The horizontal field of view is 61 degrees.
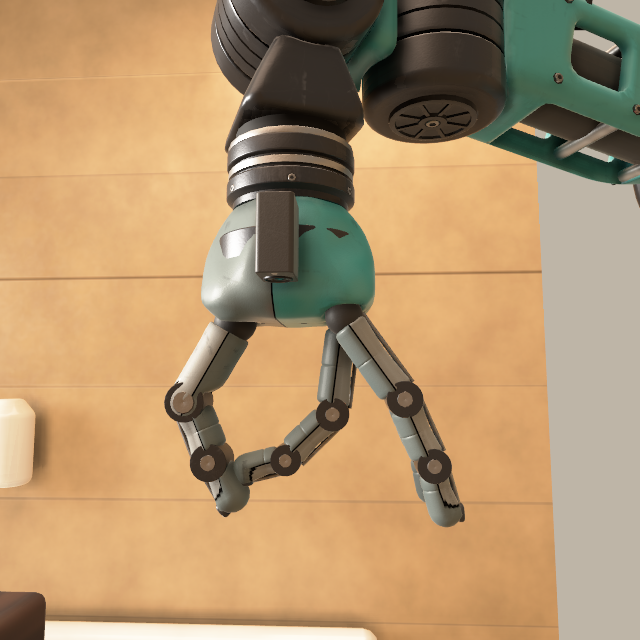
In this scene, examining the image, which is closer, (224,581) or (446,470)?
(446,470)

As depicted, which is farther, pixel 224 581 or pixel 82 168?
pixel 82 168

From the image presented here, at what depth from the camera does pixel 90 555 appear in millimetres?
1453

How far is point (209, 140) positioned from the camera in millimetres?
1557

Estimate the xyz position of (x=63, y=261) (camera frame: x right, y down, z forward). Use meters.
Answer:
(-0.724, -0.165, 1.544)

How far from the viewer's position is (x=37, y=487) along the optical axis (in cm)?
148.0

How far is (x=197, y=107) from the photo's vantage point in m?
1.570

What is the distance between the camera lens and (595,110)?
281mm

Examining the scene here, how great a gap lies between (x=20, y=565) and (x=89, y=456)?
336mm

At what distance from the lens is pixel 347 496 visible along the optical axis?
1430mm

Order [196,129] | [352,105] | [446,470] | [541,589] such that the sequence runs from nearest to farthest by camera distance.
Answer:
[446,470] < [352,105] < [541,589] < [196,129]

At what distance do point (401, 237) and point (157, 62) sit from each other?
34.51 inches

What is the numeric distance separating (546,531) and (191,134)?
143.6cm

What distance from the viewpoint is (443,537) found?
55.33 inches

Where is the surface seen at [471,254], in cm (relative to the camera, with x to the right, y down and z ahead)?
(41.0, -17.7, 147.9)

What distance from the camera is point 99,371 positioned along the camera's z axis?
150.5cm

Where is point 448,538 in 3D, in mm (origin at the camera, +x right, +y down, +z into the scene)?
(330, 561, 1405)

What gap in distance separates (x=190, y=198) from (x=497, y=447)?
1.073 meters

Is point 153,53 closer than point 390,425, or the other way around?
point 390,425

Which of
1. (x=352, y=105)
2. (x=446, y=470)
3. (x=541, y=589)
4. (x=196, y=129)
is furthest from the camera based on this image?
(x=196, y=129)

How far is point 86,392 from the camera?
4.923 feet

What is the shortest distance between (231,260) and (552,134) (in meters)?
0.217

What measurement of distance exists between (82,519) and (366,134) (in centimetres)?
130.5
